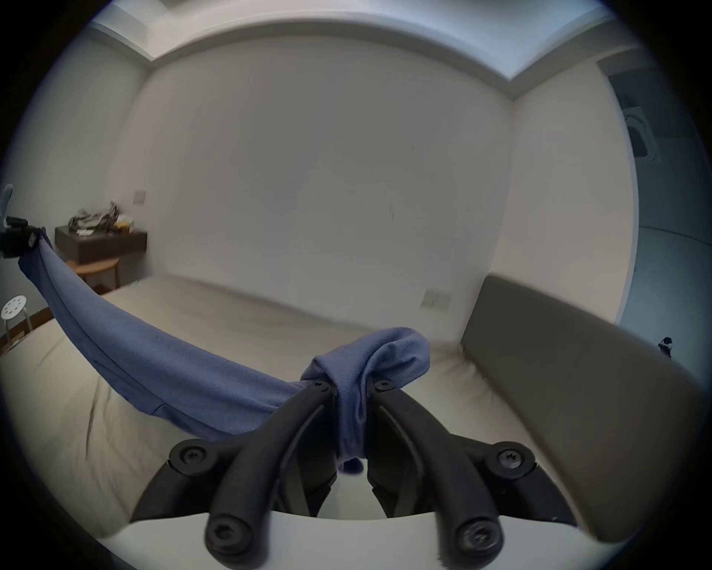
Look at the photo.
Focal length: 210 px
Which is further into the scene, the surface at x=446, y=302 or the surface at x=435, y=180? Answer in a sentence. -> When the surface at x=446, y=302 and the surface at x=435, y=180 are compared by camera distance, the farther is the surface at x=446, y=302.
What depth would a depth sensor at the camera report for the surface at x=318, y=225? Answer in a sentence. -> The range from the camera to the surface at x=318, y=225 is 1.036 m.
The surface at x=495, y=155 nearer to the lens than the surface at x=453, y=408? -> No.
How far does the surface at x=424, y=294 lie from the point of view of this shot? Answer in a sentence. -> Measured from the camera, the surface at x=424, y=294 is 1.142 m away.
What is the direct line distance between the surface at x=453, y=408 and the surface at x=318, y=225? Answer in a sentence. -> From the surface at x=453, y=408 to the surface at x=318, y=225 it is 1.020 m.
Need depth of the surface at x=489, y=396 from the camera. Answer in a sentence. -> The depth at the surface at x=489, y=396 is 0.731 m.
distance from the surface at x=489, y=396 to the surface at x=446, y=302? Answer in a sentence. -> The estimated distance from the surface at x=446, y=302 to the surface at x=489, y=396 is 0.586 m.
